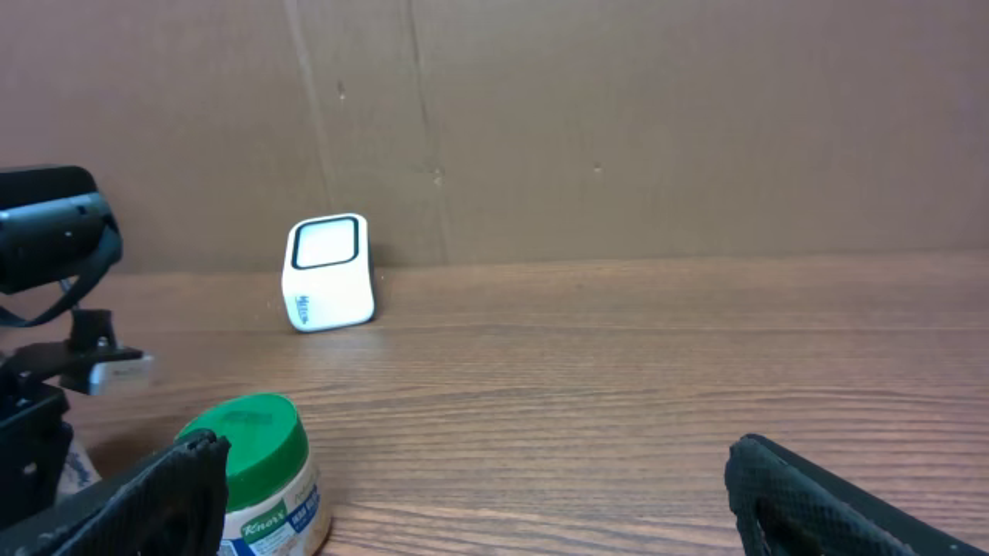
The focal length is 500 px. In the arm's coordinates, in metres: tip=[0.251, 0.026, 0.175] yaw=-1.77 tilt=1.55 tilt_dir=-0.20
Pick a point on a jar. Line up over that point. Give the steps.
Jar: pixel (275, 519)
Spot straight below the gripper: below the picture
Gap right in the picture ≈ -0.125 m
Gap up in the picture ≈ 0.105 m
Picture right, in the arm's axes = (cos(yaw), sin(yaw)) = (cos(-1.77), sin(-1.77)) = (-0.198, -0.980)
Picture up, in the arm's axes = (-sin(yaw), cos(yaw)) = (0.980, -0.198)
Move = gap right × picture right + gap up × picture up = -0.125 × (-0.198, -0.980) + 0.105 × (0.980, -0.198) = (0.128, 0.102) m
New position = tip + move = (0.251, 0.026) + (0.128, 0.102) = (0.379, 0.128) m
Length of the move = √(0.128² + 0.102²) = 0.164 m
Lined up already (within 0.02 m)? 0.164 ≥ 0.02, so no
